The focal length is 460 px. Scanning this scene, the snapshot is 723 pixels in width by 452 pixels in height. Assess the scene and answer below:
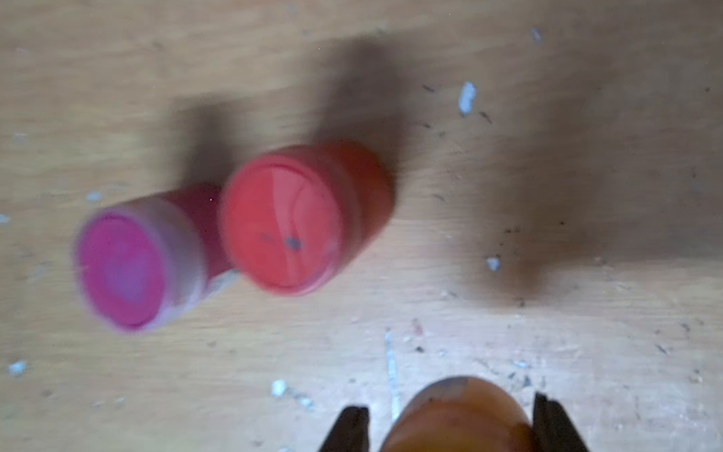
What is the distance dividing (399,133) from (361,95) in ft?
0.05

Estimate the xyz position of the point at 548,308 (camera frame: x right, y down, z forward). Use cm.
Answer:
(5.3, 2.2, 12.6)

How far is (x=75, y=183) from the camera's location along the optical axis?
0.18 metres

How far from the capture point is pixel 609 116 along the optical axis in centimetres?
10.7

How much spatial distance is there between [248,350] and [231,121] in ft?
0.23

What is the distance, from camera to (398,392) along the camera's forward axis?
15.0 cm

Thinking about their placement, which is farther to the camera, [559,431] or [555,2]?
[555,2]

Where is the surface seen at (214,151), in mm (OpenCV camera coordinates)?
(-45, -23, 153)

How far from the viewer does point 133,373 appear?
189mm

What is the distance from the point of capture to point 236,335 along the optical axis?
16.7cm

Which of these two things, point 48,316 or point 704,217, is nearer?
point 704,217

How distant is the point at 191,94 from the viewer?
151 millimetres

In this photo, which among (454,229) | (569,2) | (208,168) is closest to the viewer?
(569,2)

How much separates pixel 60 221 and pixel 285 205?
0.383 ft

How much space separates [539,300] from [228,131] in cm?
10.5

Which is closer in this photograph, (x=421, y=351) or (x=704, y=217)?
(x=704, y=217)

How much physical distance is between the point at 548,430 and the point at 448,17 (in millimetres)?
93

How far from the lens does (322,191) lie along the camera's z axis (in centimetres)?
10.3

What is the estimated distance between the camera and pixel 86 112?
0.17 metres

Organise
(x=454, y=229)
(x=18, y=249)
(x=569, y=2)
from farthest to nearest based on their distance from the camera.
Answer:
(x=18, y=249) → (x=454, y=229) → (x=569, y=2)

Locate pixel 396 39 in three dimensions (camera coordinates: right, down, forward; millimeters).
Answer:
(10, -49, 123)

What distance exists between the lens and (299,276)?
110 millimetres

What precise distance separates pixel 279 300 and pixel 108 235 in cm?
5.2
